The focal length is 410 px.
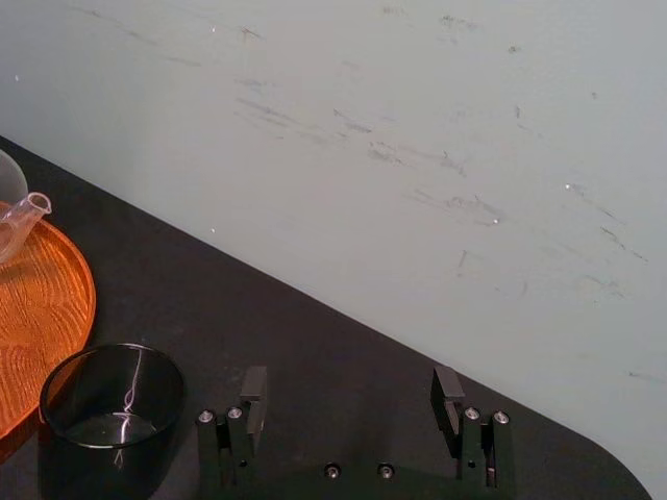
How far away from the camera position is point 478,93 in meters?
0.345

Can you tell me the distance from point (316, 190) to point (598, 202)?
253mm

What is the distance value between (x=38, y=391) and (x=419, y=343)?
33.2cm

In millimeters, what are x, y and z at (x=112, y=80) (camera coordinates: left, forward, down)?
(239, 434, -188)

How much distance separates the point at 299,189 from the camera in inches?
16.39

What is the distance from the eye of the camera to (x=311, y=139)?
15.62 inches

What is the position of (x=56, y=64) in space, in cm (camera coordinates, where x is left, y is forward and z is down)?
(30.7, 44.8, -21.2)

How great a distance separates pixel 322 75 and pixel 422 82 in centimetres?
9.1

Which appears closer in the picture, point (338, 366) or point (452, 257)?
point (338, 366)

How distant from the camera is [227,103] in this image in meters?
0.406

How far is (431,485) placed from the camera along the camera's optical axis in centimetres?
12.0

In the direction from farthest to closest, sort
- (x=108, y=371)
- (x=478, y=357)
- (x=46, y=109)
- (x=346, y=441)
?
(x=46, y=109) → (x=478, y=357) → (x=346, y=441) → (x=108, y=371)

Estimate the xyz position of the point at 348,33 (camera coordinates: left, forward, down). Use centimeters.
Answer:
(-1.1, 35.7, -19.5)

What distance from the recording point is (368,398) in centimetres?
34.2

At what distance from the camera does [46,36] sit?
44.0 cm

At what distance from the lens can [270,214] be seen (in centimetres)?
43.4

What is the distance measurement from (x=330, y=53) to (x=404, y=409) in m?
0.319

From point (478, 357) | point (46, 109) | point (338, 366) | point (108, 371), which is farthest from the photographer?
point (46, 109)

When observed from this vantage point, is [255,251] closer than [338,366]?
No

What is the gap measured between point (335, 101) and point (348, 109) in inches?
0.59

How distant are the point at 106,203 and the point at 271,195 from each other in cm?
19.5

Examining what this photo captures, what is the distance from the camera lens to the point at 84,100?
45.3cm

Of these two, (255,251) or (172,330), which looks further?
(255,251)
